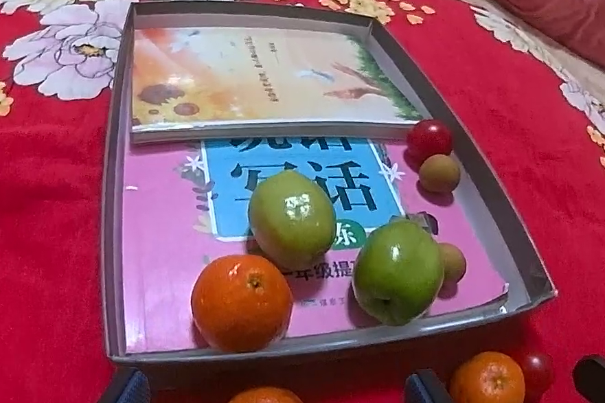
[request] Is the grey tray nearer the camera than the mandarin, or is it the reverse? Tell me briefly.
[reply] Going with the mandarin.
[request] Work out how far the red tomato is from the camera's viewpoint. Tell me briefly.
[reply] Roughly 262 mm.
[request] Planning a pinch grasp: is the mandarin narrower than the 30 mm finger gap?
[reply] no
